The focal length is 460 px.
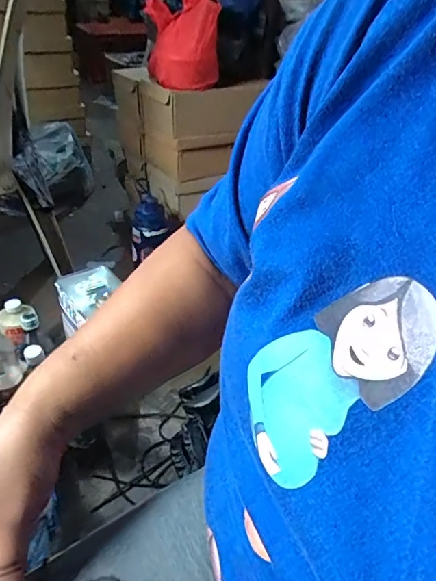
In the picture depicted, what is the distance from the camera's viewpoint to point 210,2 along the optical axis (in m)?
0.966

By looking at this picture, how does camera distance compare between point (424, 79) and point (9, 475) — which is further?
point (9, 475)

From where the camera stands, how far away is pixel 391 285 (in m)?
0.168

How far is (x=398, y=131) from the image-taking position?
176mm

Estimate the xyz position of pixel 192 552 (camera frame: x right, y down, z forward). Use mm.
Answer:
(-17, 173, 302)

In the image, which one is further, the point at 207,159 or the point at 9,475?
the point at 207,159

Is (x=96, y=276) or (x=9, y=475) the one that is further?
(x=96, y=276)

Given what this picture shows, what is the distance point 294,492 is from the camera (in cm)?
16.6

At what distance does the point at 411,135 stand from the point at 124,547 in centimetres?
30.1

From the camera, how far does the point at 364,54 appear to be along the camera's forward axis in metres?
0.188

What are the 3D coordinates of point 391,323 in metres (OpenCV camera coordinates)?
(0.063, 0.012, 0.165)

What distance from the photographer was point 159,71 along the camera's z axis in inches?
39.85

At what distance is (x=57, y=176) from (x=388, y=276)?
60.12 inches

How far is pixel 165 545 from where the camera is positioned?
0.305 metres

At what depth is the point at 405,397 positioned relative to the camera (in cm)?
15.3

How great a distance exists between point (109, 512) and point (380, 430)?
729 millimetres

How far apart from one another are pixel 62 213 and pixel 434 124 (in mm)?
1520

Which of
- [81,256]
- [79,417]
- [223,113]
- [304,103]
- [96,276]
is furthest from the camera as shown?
[81,256]

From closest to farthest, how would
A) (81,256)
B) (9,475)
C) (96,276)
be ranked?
1. (9,475)
2. (96,276)
3. (81,256)

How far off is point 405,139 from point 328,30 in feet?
0.242

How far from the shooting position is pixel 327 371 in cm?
16.9

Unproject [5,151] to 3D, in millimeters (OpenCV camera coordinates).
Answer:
(-405, -265, 882)

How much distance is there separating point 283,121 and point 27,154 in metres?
0.870
